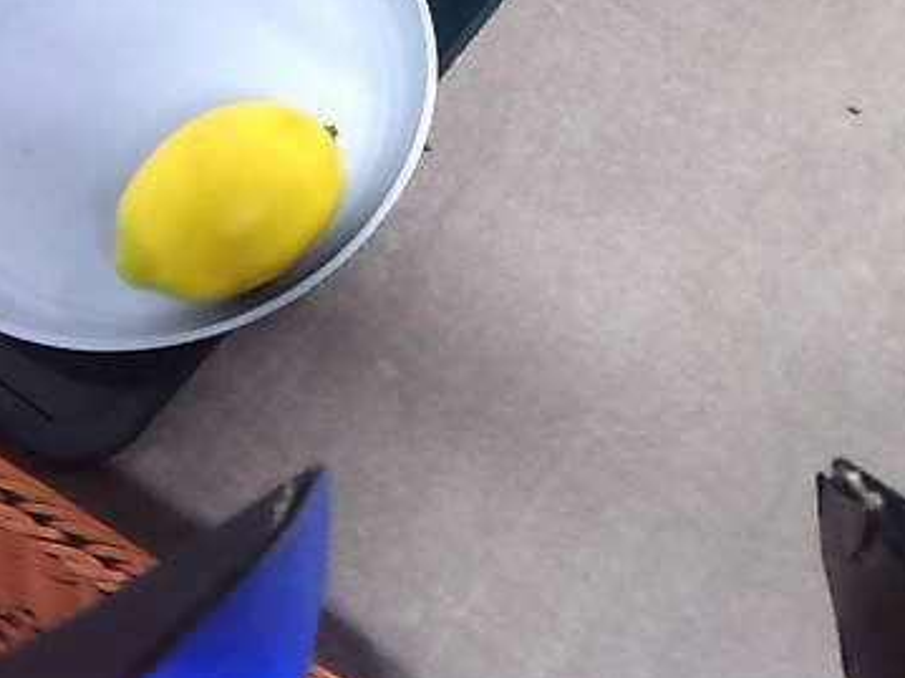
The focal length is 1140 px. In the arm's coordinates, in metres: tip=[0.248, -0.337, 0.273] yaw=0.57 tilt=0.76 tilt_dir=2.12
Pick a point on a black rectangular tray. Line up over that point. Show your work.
Black rectangular tray: at (69, 407)
Going straight down, the gripper lands at: (566, 664)
Offset right in the image ≈ -0.168 m
Offset up in the image ≈ 0.084 m
Image right, in the arm's axes = (cos(yaw), sin(yaw)) = (cos(0.57), sin(0.57)) = (0.842, 0.540)
Image up, in the arm's axes = (-sin(yaw), cos(yaw)) = (-0.540, 0.842)
Move = offset right · image right + offset up · image up = -0.168 · (0.842, 0.540) + 0.084 · (-0.540, 0.842) = (-0.187, -0.020) m
New position = tip + move = (0.248, -0.337) + (-0.187, -0.020) = (0.061, -0.357) m
Length of the move = √((-0.187)² + (-0.020)²) = 0.188 m
Already lined up (within 0.02 m)? 0.188 ≥ 0.02, so no
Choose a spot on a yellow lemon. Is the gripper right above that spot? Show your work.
Yellow lemon: at (238, 192)
Going straight down, the gripper lands at: (566, 664)
Offset right in the image ≈ -0.103 m
Offset up in the image ≈ 0.138 m
Image right, in the arm's axes = (cos(yaw), sin(yaw)) = (cos(0.57), sin(0.57)) = (0.842, 0.540)
Image up, in the arm's axes = (-sin(yaw), cos(yaw)) = (-0.540, 0.842)
Move = offset right · image right + offset up · image up = -0.103 · (0.842, 0.540) + 0.138 · (-0.540, 0.842) = (-0.161, 0.061) m
New position = tip + move = (0.248, -0.337) + (-0.161, 0.061) = (0.087, -0.276) m
Length of the move = √((-0.161)² + 0.061²) = 0.172 m
Lined up (within 0.02 m)? 0.172 ≥ 0.02, so no
